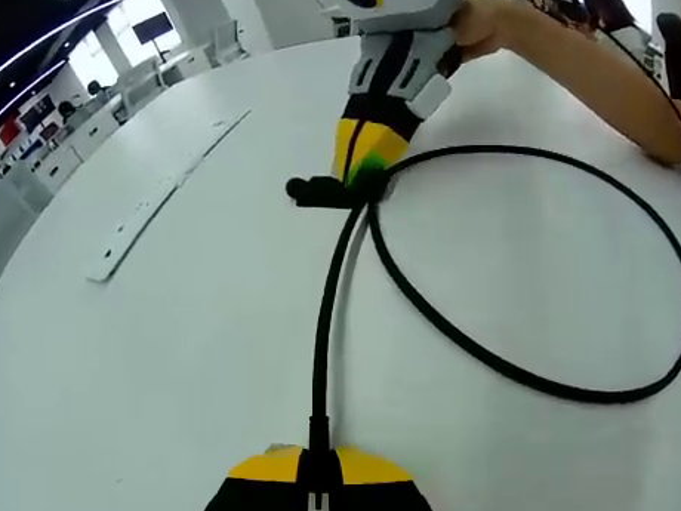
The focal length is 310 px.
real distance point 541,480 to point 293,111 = 393 millimetres
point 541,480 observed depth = 83 millimetres
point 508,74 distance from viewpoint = 333 millimetres
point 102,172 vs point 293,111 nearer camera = Point 293,111
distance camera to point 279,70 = 518 millimetres
